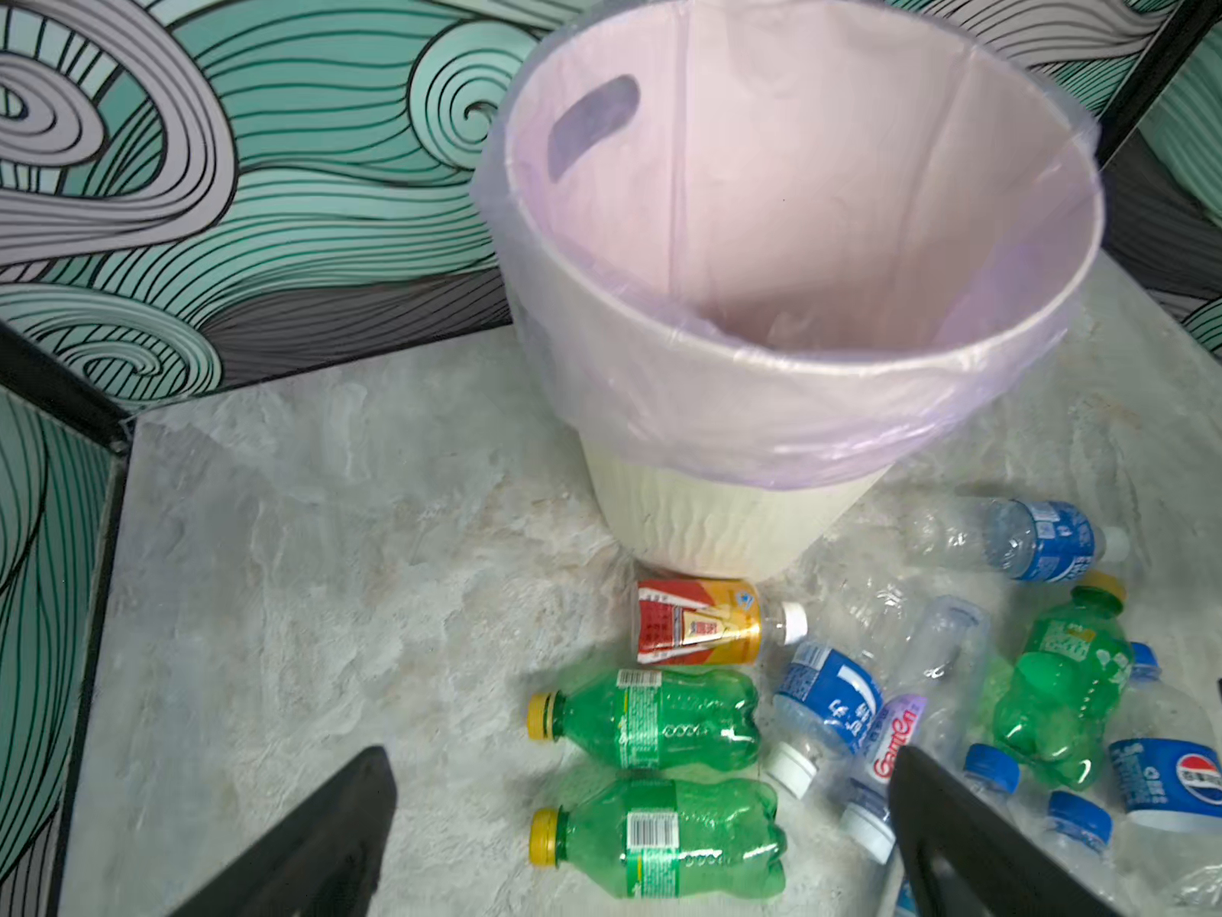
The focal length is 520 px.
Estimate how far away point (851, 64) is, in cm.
30.8
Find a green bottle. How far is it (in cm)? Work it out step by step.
Pixel: (664, 838)
Edge pixels: (530, 837), (785, 838)
Span in the image = √((785 - 530)² + (838 - 837)²) = 255 px
Physical span ≈ 16.1 cm
Depth = focal length · physical span / span in the image = 520 · 16.1 / 255 = 32.8 cm
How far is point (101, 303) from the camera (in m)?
0.451
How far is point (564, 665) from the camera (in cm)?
41.5
